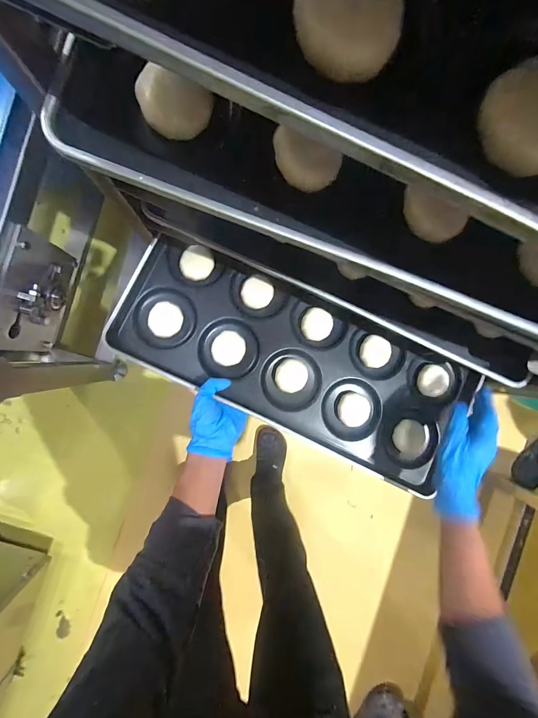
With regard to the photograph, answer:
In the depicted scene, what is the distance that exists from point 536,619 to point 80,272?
256.3 centimetres

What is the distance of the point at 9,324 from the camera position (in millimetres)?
537

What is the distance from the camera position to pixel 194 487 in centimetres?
41.9

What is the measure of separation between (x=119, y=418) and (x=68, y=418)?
6.88 inches

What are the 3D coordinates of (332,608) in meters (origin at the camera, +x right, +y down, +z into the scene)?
(0.239, 0.938, 1.187)

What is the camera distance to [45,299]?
0.582 m

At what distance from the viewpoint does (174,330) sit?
52.1 centimetres

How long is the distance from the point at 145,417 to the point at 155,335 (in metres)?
0.918

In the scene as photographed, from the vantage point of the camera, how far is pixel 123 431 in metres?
1.273

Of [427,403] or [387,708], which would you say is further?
[387,708]

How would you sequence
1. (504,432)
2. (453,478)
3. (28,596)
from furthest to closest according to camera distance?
(504,432) → (28,596) → (453,478)

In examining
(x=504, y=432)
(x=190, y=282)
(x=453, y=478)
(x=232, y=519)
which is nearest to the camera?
(x=453, y=478)

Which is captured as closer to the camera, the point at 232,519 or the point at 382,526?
the point at 232,519

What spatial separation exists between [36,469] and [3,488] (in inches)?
4.47

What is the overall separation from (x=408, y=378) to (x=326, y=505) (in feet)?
3.001

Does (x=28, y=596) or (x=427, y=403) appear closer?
(x=427, y=403)

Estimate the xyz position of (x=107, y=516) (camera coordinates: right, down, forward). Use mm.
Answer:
(-644, 627, 1259)

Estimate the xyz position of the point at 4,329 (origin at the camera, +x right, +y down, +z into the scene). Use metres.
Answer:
(-0.447, -0.050, 0.533)

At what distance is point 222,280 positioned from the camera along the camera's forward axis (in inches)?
21.11

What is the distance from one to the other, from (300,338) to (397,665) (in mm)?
1386

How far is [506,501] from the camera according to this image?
3.639 ft

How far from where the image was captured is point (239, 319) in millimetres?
537

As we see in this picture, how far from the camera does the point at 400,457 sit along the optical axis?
0.549 meters
